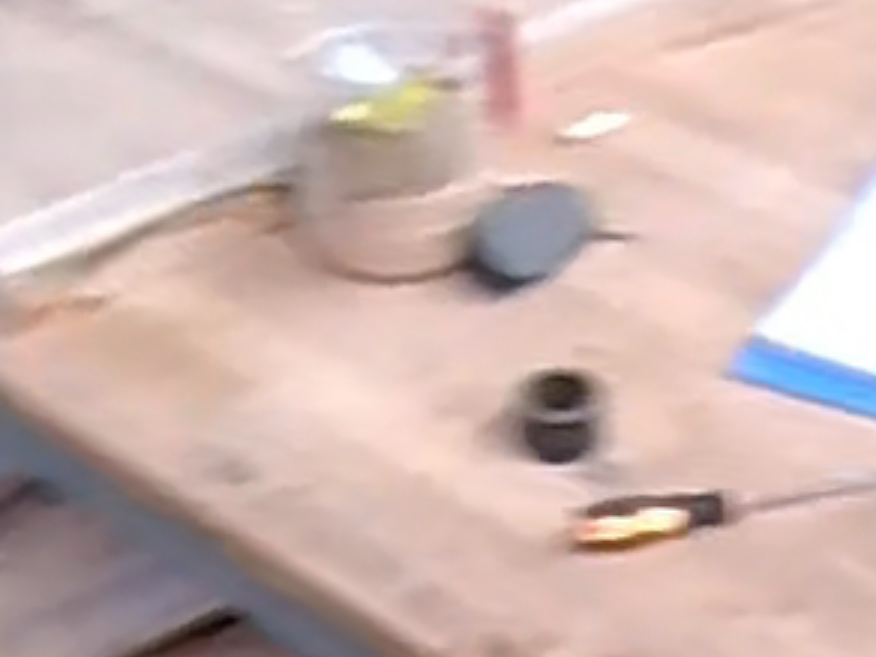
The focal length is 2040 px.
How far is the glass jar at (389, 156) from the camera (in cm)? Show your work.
Edges: (389, 32), (389, 281)
Real size ≈ 14.5 cm
Size in pixels = 281 − 32 = 249 px
Distance = focal length × real size / size in pixels = 2040 × 14.5 / 249 = 118.8 cm
